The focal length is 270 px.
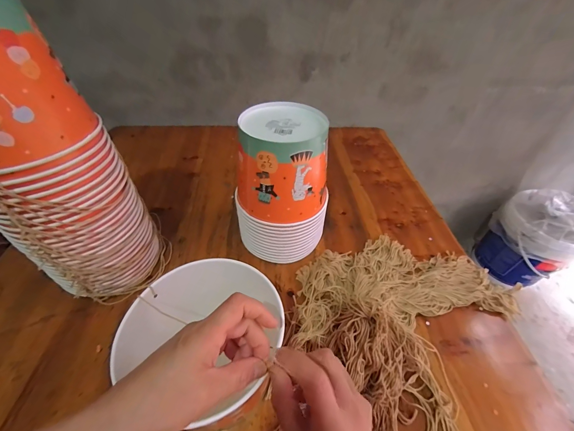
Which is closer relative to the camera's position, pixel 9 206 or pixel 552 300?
pixel 9 206

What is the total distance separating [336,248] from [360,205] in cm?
14.4

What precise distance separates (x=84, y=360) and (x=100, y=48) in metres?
0.773

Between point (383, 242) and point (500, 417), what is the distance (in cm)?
28.3

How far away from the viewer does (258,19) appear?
0.710 metres

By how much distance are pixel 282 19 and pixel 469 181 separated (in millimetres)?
981

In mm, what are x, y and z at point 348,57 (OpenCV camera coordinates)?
(180, -459, 796)

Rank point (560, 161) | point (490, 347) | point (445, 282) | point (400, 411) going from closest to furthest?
point (400, 411), point (490, 347), point (445, 282), point (560, 161)

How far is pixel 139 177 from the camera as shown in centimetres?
66.7

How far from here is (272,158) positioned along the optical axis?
0.365 meters

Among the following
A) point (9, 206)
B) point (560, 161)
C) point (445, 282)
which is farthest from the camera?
point (560, 161)

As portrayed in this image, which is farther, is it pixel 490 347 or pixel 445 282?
pixel 445 282

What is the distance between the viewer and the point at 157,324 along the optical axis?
293mm

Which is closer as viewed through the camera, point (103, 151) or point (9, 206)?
point (9, 206)

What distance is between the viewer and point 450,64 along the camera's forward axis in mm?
831

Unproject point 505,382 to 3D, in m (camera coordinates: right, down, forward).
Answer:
(0.290, 0.221, 0.364)

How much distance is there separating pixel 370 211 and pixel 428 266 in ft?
0.533

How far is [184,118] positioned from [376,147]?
1.960 ft

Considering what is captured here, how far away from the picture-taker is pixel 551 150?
1088mm

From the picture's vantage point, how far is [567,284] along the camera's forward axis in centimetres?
123.8

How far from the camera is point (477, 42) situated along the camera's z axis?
0.791 m

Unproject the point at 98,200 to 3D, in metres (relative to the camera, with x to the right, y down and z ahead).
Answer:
(-0.246, -0.020, 0.357)

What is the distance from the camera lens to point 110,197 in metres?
0.372
